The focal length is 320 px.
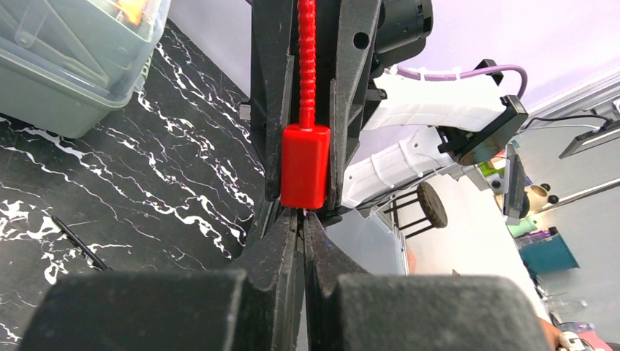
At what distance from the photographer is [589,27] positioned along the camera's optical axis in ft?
2.02

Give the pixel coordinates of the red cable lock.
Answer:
[305,164]

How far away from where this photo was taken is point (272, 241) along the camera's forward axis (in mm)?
101

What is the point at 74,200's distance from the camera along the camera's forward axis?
36.6cm

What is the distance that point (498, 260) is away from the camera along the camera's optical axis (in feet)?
7.66

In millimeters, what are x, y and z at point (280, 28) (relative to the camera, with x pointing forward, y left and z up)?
(150, 11, 72)

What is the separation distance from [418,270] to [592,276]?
113.7 centimetres

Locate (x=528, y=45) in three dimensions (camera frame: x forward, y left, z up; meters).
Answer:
(0.649, -0.467, 0.276)

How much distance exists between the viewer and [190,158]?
53.2cm

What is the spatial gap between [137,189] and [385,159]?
37.9 centimetres

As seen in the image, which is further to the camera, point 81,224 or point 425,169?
point 425,169

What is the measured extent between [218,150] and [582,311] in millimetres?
2618

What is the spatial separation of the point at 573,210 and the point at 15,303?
3174 mm

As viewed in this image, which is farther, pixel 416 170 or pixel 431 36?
pixel 431 36

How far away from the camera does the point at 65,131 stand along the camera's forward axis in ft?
1.23

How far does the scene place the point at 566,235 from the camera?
2.34 meters

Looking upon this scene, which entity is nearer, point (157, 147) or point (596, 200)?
point (157, 147)

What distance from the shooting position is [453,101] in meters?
0.37
